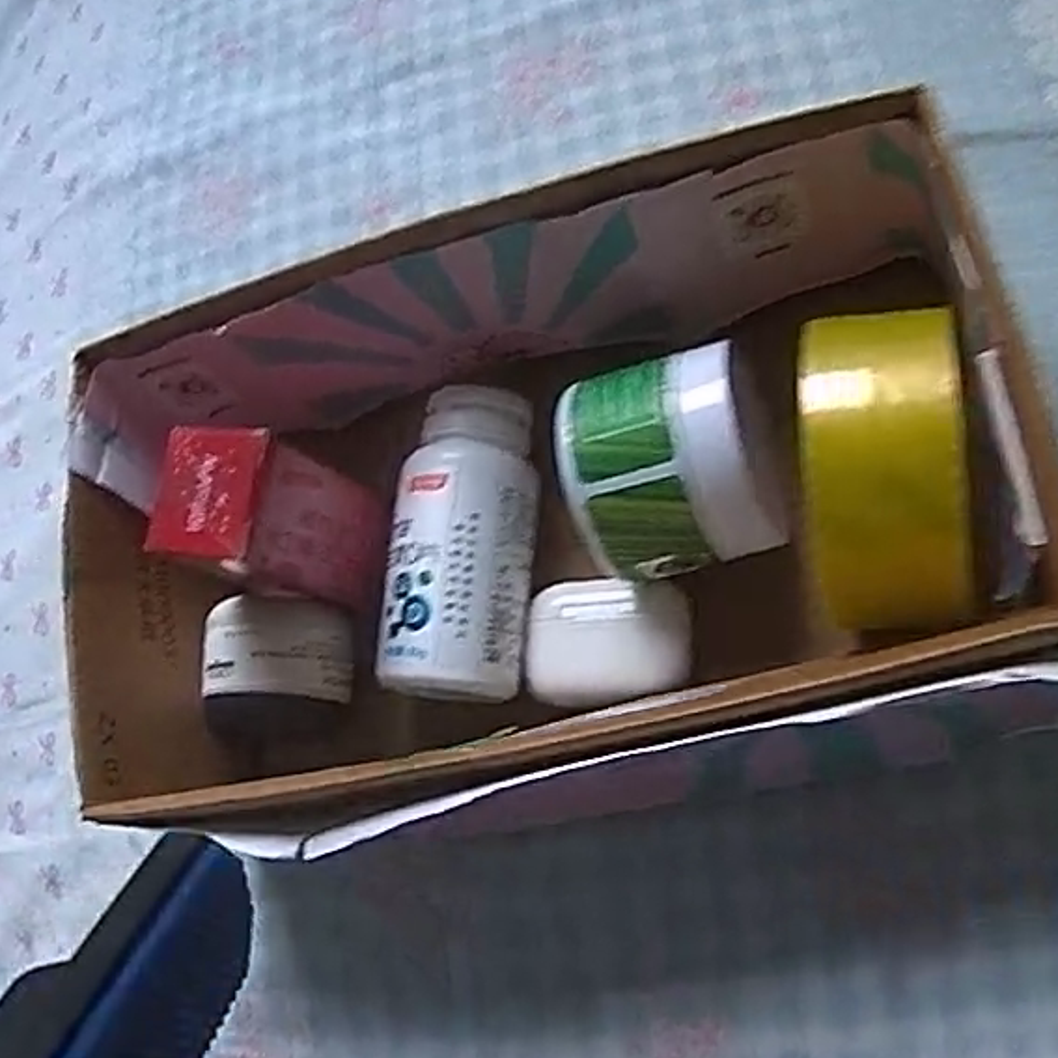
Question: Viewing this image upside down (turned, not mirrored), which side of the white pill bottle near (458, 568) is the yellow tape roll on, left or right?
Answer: left

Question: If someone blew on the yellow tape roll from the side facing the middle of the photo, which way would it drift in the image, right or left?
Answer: right

